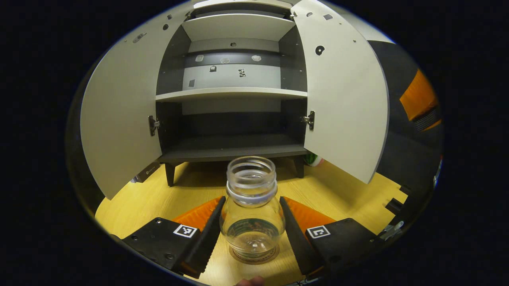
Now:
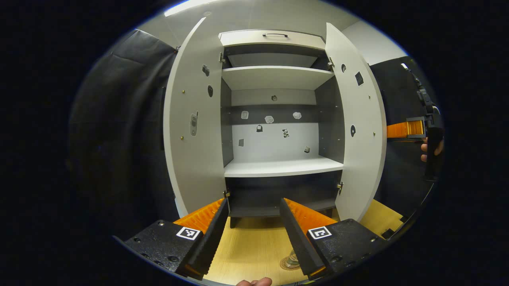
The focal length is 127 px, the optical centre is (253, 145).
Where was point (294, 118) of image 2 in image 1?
[253, 61]
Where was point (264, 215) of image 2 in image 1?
[205, 156]
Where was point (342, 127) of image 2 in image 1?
[303, 59]
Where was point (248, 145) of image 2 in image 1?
[199, 85]
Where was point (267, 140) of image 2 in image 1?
[221, 79]
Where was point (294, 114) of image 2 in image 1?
[253, 57]
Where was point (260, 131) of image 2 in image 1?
[213, 71]
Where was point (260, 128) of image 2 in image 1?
[213, 69]
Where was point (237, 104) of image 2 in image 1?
[194, 50]
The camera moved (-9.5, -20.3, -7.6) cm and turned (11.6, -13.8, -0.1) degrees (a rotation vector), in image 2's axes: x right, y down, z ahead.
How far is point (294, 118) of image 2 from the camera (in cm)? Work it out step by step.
Same point in image 1: (253, 61)
Lens distortion: too large to triangulate
Depth ≈ 66.7 cm
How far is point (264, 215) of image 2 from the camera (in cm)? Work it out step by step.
Same point in image 1: (205, 156)
Lens distortion: too large to triangulate
Depth ≈ 41.6 cm
